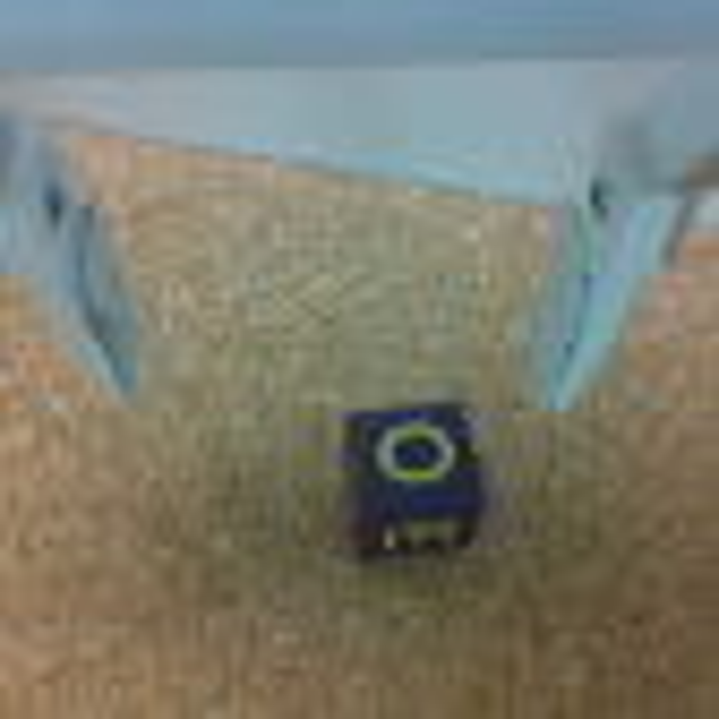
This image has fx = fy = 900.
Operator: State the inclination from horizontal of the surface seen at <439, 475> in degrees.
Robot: 3
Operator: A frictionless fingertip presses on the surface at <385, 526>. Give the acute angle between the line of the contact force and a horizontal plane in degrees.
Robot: 5
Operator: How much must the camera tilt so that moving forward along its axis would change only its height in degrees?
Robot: 32
